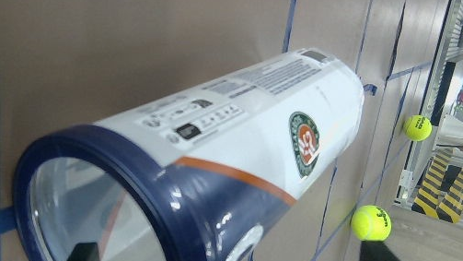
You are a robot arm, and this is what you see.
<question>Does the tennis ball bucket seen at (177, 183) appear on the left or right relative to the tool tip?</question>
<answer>Left</answer>
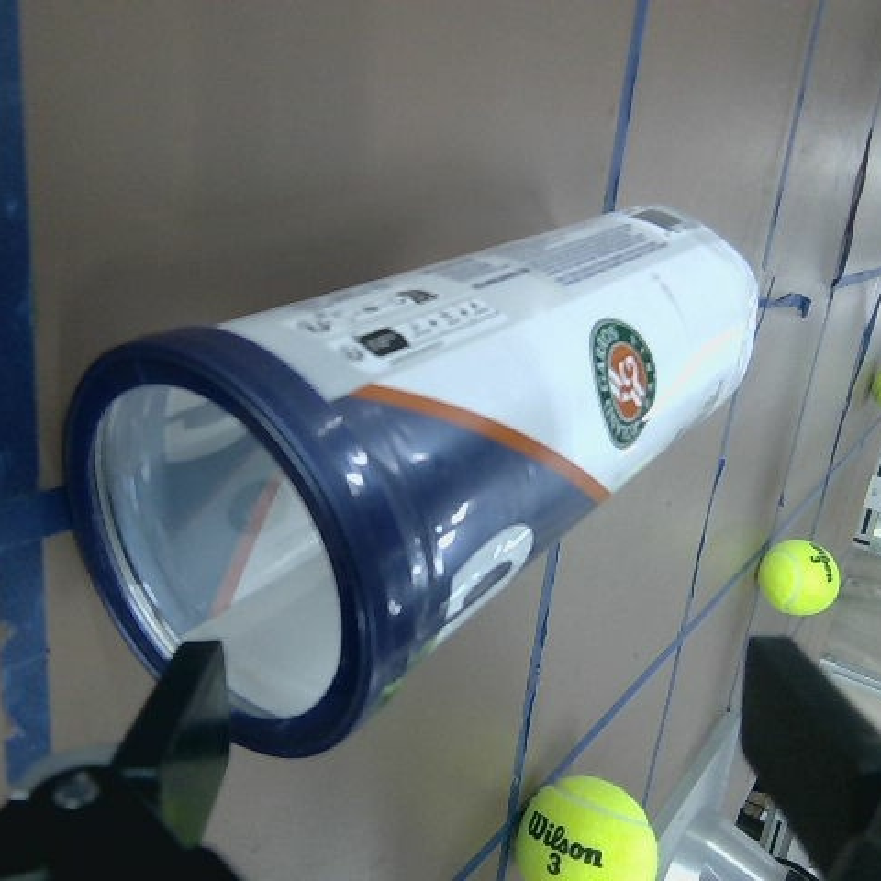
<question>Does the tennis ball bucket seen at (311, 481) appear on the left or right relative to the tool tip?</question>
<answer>Left</answer>
